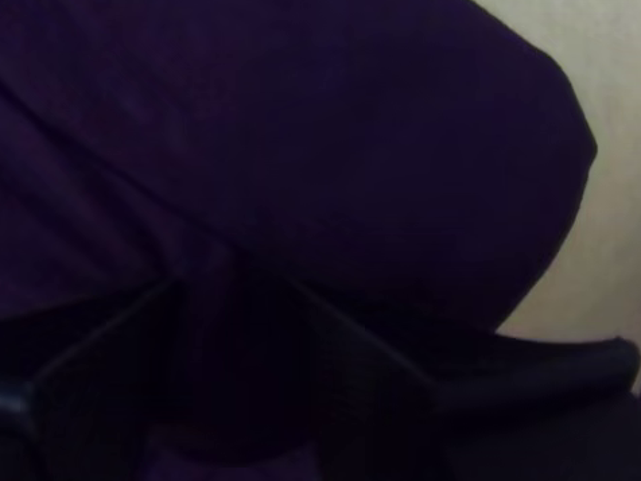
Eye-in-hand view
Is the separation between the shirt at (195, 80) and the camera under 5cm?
No.
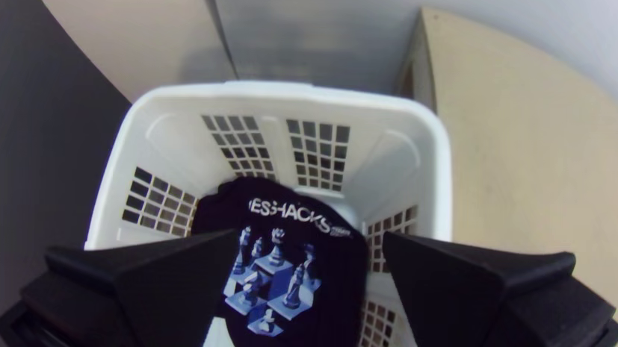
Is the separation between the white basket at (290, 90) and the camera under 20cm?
No.
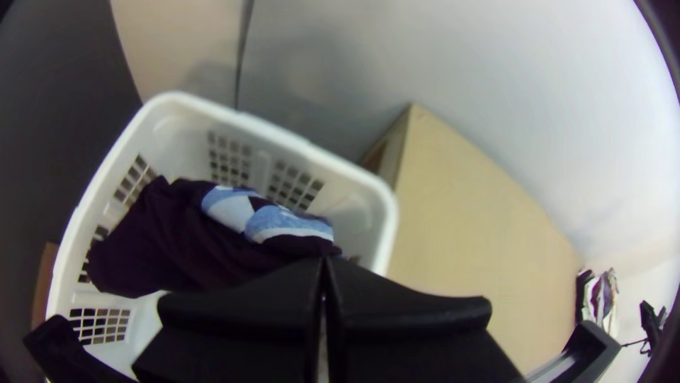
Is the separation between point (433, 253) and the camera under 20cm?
No.
